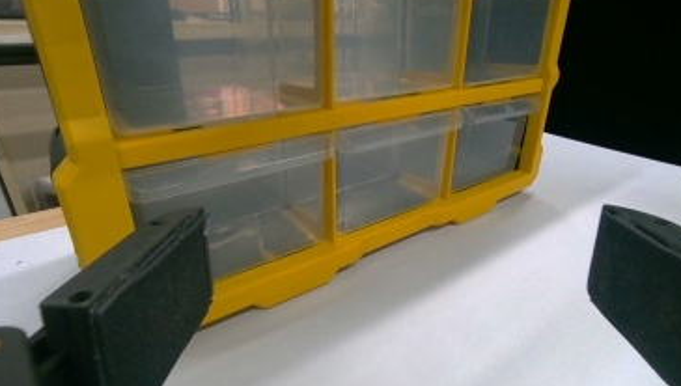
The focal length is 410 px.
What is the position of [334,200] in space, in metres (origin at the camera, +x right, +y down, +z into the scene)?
(-0.003, 0.005, 0.273)

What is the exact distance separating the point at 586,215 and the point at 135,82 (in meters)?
0.397

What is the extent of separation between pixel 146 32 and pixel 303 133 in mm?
92

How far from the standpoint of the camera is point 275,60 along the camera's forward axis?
0.723 ft

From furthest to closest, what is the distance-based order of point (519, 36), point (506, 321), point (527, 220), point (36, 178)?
point (36, 178) → point (527, 220) → point (519, 36) → point (506, 321)

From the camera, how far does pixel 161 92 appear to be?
0.630 ft

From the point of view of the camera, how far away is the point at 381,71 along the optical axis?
0.880ft

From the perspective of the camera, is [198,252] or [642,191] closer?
[198,252]

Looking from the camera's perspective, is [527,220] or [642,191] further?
[642,191]

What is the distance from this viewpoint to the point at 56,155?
0.634 ft

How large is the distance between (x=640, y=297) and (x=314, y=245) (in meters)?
0.221

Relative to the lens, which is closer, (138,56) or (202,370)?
(138,56)

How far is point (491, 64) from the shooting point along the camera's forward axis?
333 millimetres

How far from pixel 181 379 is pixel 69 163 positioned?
0.399 feet

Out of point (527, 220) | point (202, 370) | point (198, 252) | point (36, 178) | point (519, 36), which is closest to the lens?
point (198, 252)

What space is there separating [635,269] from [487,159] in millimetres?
320

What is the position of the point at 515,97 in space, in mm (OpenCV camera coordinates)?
(161, -87, 365)

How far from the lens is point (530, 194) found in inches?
16.92

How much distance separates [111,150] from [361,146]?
140 millimetres

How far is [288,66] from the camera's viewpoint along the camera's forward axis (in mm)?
226

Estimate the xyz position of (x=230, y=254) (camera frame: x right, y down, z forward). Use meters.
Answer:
(-0.066, 0.037, 0.244)

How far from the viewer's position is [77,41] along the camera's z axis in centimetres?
16.1

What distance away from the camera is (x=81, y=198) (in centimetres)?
17.6
